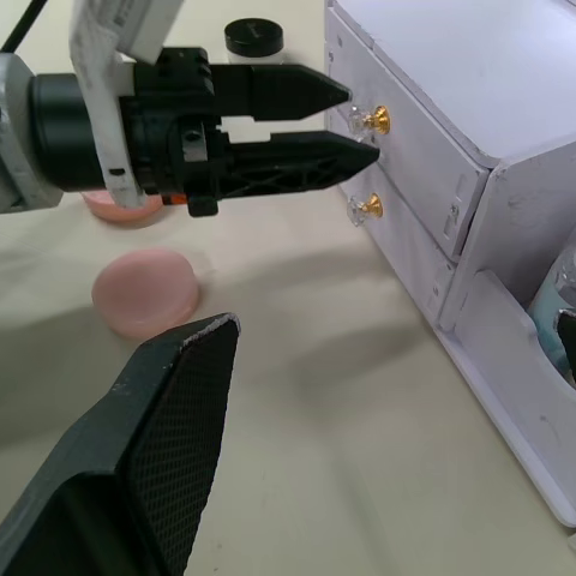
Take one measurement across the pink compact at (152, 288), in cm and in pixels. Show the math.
Real size: about 5.2 cm
Endpoints: (99, 313), (192, 271)
Apparent size = sqrt((192 - 99)^2 + (313 - 271)^2) = 102 px
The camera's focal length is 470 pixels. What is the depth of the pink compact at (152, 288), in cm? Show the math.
Distance from the camera = focal length * real size / apparent size = 470 * 5.2 / 102 = 24.0 cm
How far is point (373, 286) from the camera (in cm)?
27.8
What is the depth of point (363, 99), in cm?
24.2
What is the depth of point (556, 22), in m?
0.241
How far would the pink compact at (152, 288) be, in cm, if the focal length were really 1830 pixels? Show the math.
Distance from the camera = focal length * real size / apparent size = 1830 * 5.2 / 102 = 93.3 cm
